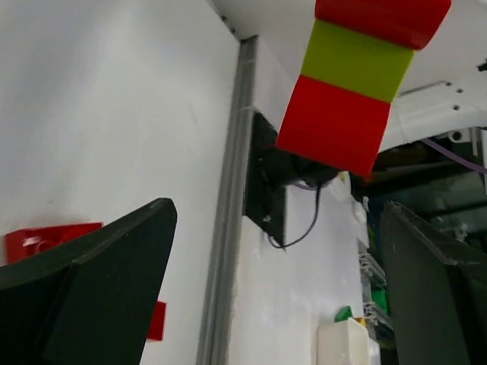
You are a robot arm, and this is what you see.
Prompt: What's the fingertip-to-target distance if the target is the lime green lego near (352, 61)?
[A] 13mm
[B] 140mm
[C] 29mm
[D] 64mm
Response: D

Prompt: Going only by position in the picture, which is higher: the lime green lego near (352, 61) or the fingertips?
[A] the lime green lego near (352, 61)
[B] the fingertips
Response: A

